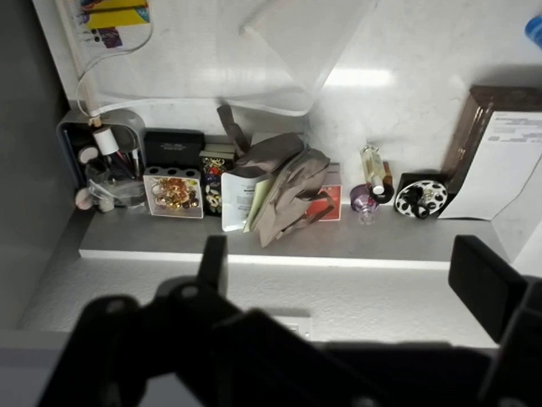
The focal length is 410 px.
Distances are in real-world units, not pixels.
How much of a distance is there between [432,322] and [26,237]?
707 millimetres

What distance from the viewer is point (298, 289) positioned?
765 millimetres

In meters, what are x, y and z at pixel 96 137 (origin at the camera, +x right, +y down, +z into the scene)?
(-0.309, -0.118, 0.727)

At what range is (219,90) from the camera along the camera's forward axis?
71.8 cm

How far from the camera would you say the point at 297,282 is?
77.5 cm

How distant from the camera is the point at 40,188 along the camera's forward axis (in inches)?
28.10

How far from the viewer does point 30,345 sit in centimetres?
33.6

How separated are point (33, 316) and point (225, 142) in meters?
0.45

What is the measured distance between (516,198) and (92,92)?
78.9 centimetres

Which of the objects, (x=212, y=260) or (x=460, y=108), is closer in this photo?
(x=212, y=260)

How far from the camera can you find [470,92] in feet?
2.31

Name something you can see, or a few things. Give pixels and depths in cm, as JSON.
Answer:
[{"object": "brown bag", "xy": [291, 181], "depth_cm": 67.0}]

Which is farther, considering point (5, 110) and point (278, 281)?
point (278, 281)

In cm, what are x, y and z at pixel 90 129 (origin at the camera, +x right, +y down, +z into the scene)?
(-32.6, -13.4, 73.9)

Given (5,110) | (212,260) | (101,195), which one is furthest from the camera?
(101,195)

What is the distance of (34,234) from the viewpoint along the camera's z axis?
2.310 feet

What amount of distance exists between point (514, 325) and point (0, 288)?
71.0 cm

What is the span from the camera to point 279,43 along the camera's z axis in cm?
65.7
